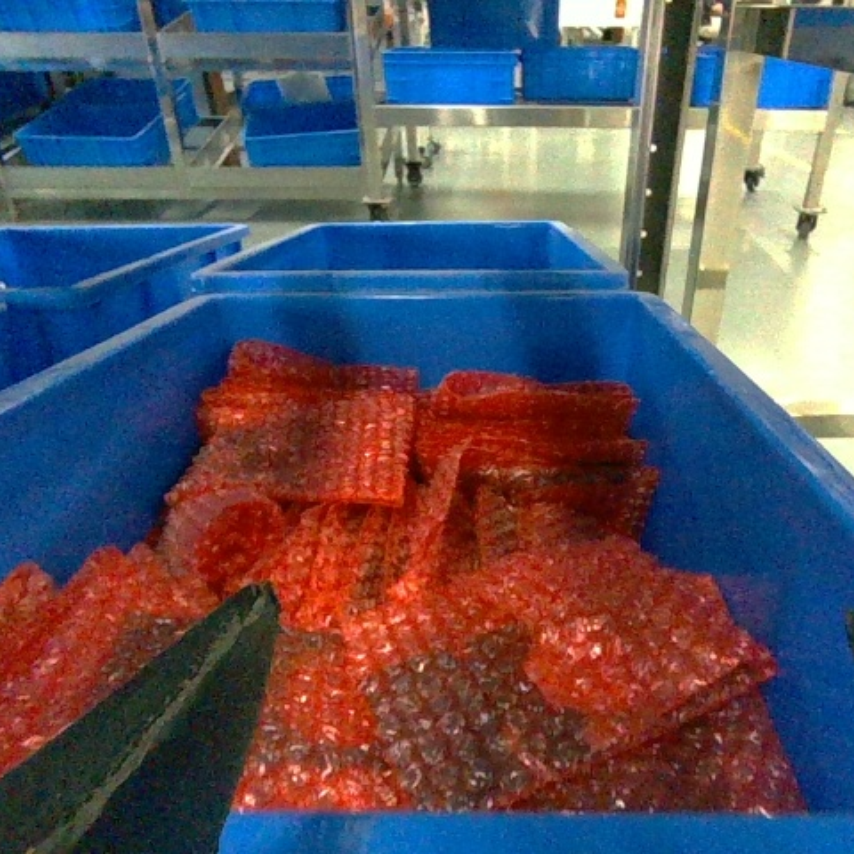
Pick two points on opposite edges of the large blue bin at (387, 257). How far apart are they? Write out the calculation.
Real span: about 35.2 cm
Endpoints: (230, 258), (607, 256)
Apparent span = sqrt((607 - 230)^2 + (258 - 256)^2) = 377 px
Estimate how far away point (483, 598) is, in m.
0.294
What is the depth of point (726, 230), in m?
0.807
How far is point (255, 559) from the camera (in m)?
0.350
